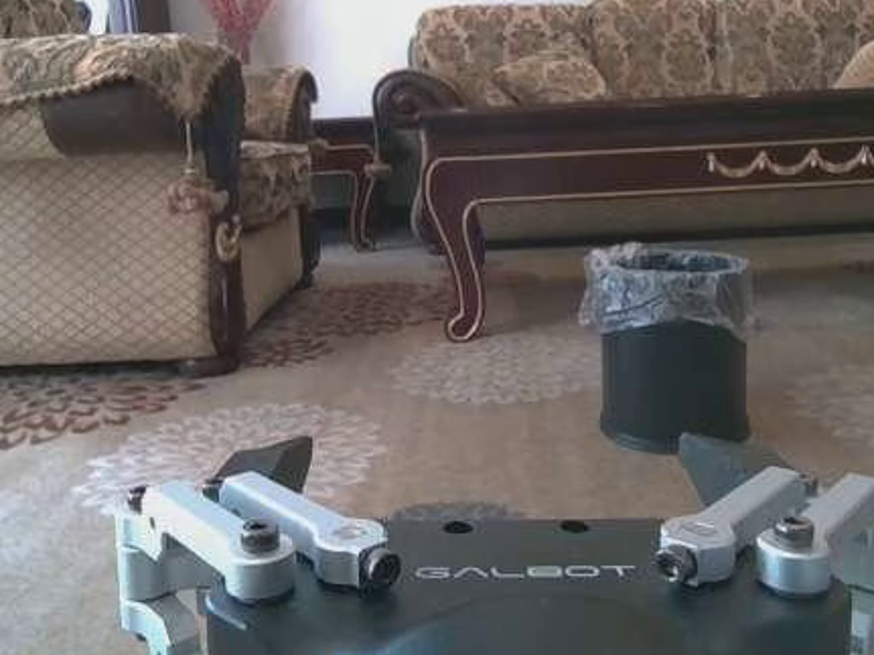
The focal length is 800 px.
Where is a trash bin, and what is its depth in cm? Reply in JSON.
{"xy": [668, 309], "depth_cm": 107.2}
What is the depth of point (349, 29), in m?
3.688
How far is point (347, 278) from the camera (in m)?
2.543
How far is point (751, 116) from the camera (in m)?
1.676
